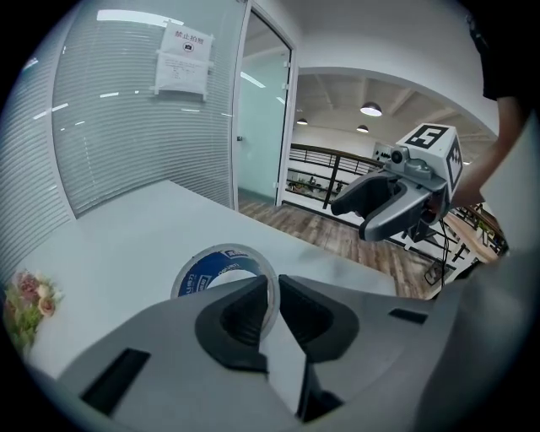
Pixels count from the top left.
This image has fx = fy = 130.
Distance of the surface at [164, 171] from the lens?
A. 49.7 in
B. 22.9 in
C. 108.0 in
B
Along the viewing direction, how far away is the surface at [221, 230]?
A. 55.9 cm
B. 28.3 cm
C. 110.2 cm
B
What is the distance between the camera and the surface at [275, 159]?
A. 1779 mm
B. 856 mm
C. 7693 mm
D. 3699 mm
A
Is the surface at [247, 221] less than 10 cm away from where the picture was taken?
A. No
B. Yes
A
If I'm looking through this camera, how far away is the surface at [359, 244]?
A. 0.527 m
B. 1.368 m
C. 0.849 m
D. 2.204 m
B
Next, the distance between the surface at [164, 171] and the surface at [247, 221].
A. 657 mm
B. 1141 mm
A
